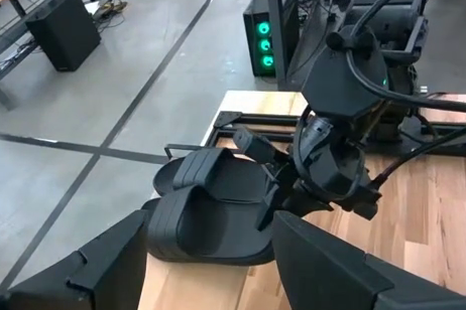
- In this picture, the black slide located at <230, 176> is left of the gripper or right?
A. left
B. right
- B.
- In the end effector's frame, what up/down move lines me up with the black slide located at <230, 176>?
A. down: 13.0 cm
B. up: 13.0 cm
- A.
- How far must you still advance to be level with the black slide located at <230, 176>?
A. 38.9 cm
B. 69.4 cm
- A.
